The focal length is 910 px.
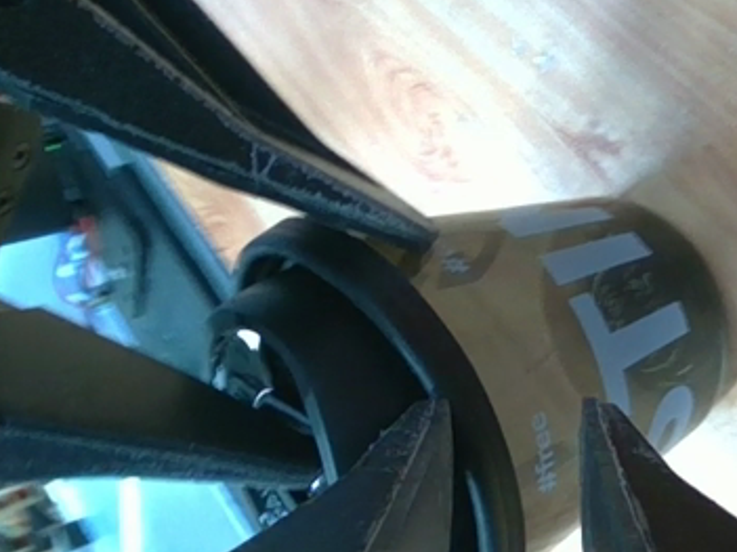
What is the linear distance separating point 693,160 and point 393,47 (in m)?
0.12

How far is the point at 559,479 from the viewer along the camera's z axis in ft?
0.53

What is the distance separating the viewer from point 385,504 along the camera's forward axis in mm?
97

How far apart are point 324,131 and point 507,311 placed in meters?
0.20

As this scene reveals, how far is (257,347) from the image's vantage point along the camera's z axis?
0.576 ft

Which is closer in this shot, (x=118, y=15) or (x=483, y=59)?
(x=118, y=15)

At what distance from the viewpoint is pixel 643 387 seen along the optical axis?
0.598 ft

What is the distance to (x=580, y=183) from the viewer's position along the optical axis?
0.24m

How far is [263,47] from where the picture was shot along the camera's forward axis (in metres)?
0.37

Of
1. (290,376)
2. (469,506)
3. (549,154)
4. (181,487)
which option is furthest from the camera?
(181,487)

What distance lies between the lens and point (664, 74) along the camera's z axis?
8.22 inches

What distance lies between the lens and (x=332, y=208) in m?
0.15

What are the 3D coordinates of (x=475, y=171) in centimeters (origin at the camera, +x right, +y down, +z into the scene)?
(3.4, -3.2, 28.0)

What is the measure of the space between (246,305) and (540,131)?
0.11 meters

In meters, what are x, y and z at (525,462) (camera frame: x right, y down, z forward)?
(0.028, 0.033, 0.155)

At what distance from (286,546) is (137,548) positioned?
0.75 m

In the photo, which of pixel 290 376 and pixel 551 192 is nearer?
pixel 290 376

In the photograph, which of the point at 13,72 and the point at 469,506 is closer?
the point at 13,72

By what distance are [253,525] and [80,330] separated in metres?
0.36

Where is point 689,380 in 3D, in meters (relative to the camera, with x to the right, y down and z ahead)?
(0.074, 0.024, 0.199)

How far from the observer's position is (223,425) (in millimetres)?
173

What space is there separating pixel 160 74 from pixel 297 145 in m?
0.03

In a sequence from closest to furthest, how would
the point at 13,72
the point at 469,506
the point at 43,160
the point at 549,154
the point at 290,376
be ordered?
the point at 13,72 < the point at 469,506 < the point at 290,376 < the point at 549,154 < the point at 43,160
